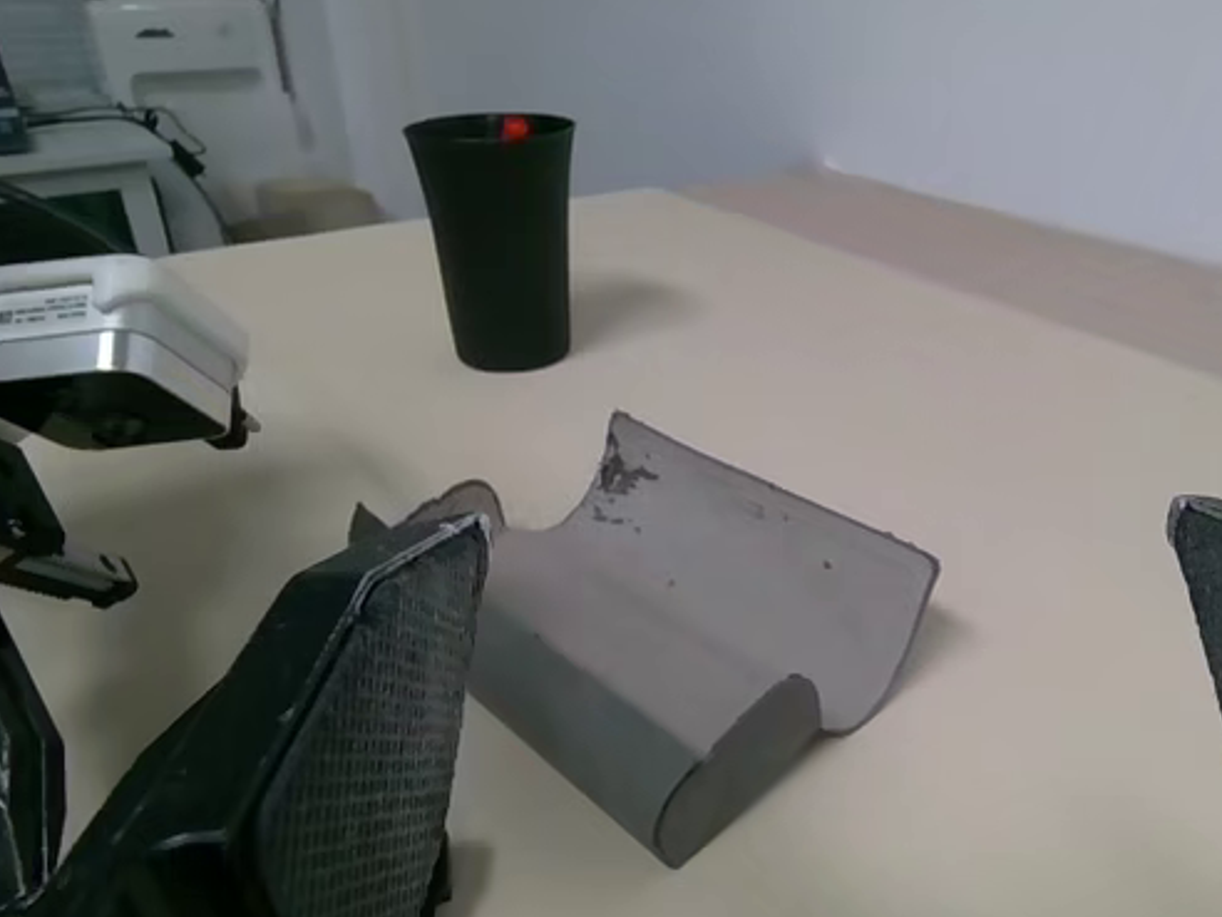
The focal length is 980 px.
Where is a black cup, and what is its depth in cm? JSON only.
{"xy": [497, 324], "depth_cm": 48.9}
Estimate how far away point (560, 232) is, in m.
0.50
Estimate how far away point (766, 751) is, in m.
0.25
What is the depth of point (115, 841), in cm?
5.4
